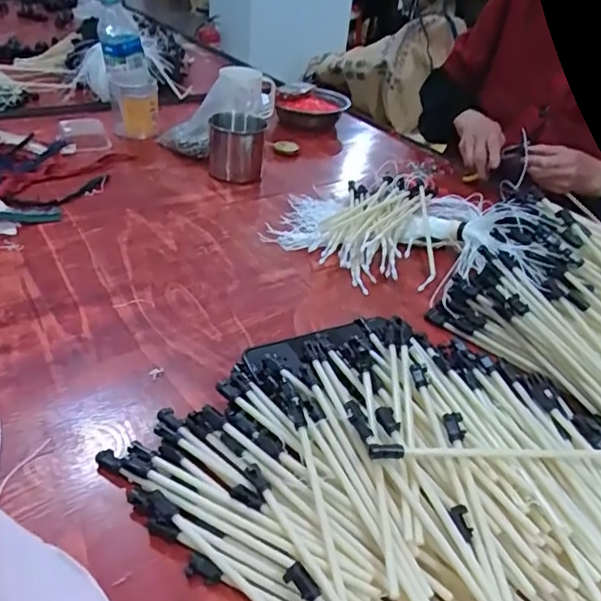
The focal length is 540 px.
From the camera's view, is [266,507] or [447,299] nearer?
[266,507]

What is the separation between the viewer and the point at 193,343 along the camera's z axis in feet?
1.76

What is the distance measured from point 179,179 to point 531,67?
2.140ft

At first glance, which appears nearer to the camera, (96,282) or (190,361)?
(190,361)

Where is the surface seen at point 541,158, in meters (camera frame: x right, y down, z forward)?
(0.369, -0.217, 0.828)

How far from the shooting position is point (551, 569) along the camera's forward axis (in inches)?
13.55

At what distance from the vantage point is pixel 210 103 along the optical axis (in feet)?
3.05

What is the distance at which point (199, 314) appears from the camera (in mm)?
569

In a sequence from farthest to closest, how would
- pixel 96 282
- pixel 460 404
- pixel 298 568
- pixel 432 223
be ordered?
pixel 432 223 → pixel 96 282 → pixel 460 404 → pixel 298 568

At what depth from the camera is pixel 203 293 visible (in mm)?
608

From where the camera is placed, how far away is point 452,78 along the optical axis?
43.50 inches

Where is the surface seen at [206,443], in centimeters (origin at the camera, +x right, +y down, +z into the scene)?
(-7.3, 11.1, 41.9)

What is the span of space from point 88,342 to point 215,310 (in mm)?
135

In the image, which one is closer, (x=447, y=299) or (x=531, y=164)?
(x=447, y=299)

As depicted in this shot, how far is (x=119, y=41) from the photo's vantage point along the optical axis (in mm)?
908

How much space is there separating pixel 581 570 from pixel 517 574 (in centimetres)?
4.1

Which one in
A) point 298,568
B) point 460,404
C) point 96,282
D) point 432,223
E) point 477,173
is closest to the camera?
point 298,568

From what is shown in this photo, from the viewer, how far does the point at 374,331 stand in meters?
0.52

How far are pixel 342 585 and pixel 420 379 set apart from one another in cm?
17.7

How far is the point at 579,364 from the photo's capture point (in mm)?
512

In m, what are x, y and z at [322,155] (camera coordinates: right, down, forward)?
(0.045, -0.292, 1.090)

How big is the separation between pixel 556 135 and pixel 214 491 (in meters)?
0.89

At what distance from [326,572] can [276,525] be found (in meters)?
0.04
